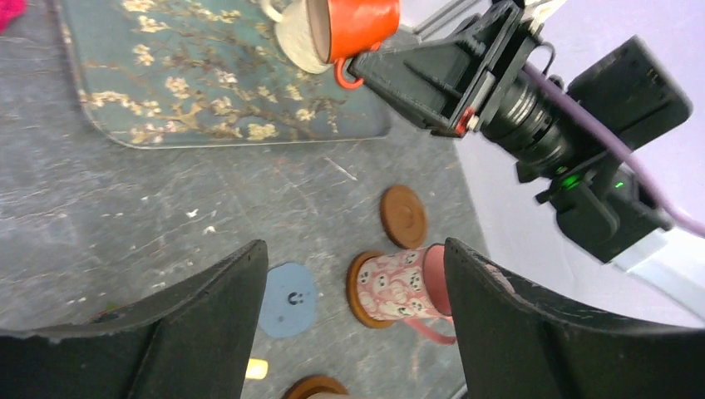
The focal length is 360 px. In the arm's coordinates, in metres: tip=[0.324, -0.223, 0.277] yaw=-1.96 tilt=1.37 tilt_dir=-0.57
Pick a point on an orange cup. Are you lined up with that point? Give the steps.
Orange cup: at (353, 24)
Where the gripper would land if it went straight down: (167, 308)
Gap right in the picture ≈ 0.015 m
Gap up in the picture ≈ 0.154 m
Picture right, in the arm's axes = (cos(yaw), sin(yaw)) = (cos(-1.96), sin(-1.96)) = (-0.379, -0.925)
Picture up, in the arm's axes = (-sin(yaw), cos(yaw)) = (0.925, -0.379)
Move = gap right × picture right + gap up × picture up = 0.015 × (-0.379, -0.925) + 0.154 × (0.925, -0.379) = (0.137, -0.072) m
Goal = tip + move = (0.324, -0.223) + (0.137, -0.072) = (0.461, -0.295) m
Length of the move = √(0.137² + (-0.072)²) = 0.155 m
Lined up (within 0.02 m)? 0.155 ≥ 0.02, so no
